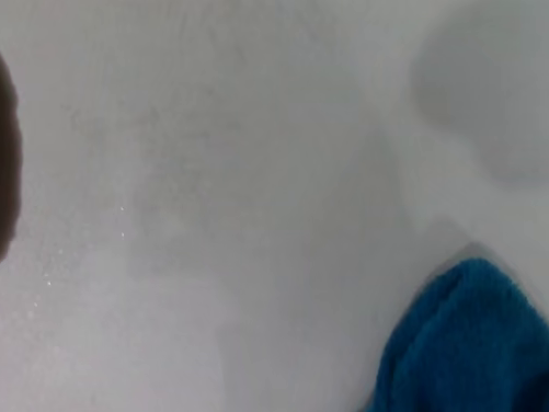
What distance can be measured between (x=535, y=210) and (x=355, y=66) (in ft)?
0.233

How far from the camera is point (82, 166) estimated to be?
194 mm

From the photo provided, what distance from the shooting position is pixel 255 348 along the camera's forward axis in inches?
7.87

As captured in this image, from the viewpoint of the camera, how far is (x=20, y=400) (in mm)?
196

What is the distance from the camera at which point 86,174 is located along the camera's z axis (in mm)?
194

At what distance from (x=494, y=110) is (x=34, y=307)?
148mm

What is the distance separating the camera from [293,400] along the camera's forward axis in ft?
0.662

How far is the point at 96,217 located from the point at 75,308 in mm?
27

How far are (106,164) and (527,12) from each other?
13.4cm

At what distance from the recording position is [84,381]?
19.7cm

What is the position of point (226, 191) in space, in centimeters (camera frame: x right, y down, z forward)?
(-1.4, -0.4, 19.7)

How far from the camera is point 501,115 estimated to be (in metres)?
0.201

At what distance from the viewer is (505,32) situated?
200 mm

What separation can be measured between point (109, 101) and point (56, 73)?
0.016m

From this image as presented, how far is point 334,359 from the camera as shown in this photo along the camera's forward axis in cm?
20.2

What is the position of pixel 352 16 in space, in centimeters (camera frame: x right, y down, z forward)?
(2.3, -5.6, 19.6)

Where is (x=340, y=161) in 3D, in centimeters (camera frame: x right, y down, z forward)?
(2.0, -1.3, 19.8)
